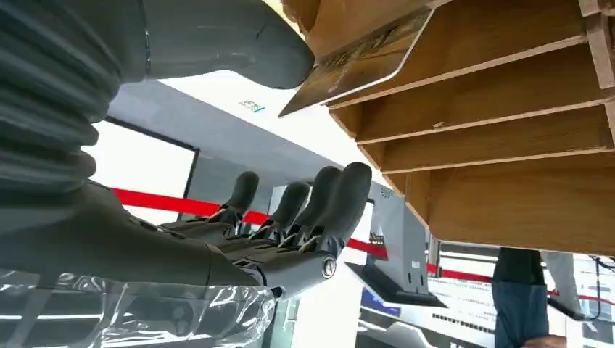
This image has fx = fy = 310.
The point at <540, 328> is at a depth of 192.5 centimetres.
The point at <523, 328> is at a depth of 195.9 centimetres.
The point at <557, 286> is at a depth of 258.2 centimetres.
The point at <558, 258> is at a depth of 262.9 centimetres.
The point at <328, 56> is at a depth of 13.9 centimetres.
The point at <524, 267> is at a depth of 217.3 centimetres.
